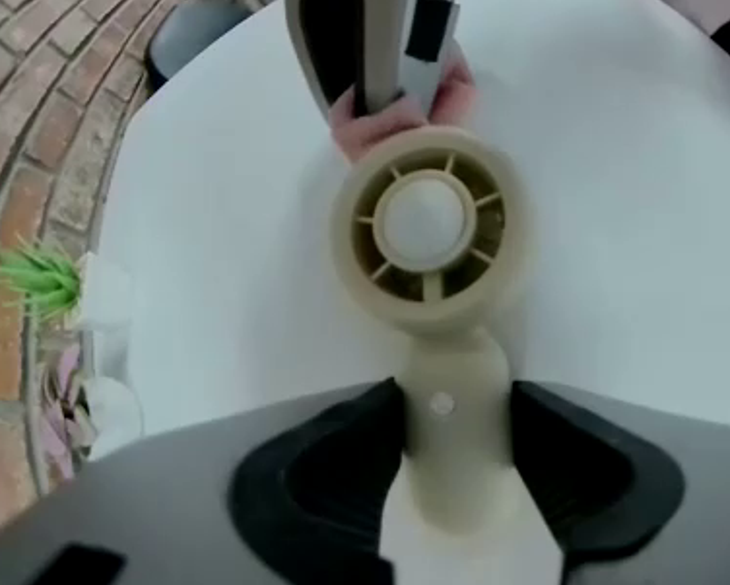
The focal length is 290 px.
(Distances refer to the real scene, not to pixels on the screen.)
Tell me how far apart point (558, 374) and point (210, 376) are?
187mm

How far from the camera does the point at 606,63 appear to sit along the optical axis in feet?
0.322

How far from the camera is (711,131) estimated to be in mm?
67

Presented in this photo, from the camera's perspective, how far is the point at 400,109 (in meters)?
0.097

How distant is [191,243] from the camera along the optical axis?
0.695ft

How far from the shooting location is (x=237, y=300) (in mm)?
179

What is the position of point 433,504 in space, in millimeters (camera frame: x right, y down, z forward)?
(19, 74, 91)

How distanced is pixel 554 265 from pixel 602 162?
0.060 meters

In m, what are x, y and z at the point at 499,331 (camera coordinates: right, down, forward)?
(0.054, 0.017, 0.111)

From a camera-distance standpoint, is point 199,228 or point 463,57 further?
point 199,228

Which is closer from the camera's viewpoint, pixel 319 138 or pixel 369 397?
pixel 369 397

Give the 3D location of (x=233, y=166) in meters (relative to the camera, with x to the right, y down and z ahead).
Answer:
(-0.102, -0.089, 0.209)

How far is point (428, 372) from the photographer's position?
0.093 metres

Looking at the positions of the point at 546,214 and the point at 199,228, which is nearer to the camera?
the point at 546,214

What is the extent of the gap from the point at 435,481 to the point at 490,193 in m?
0.098

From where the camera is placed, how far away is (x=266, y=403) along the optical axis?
15.8cm

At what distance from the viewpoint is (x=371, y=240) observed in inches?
4.06

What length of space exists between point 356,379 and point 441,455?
57mm

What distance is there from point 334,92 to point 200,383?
0.597 ft

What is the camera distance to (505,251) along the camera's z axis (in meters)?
0.077

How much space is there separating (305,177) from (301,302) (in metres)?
0.075
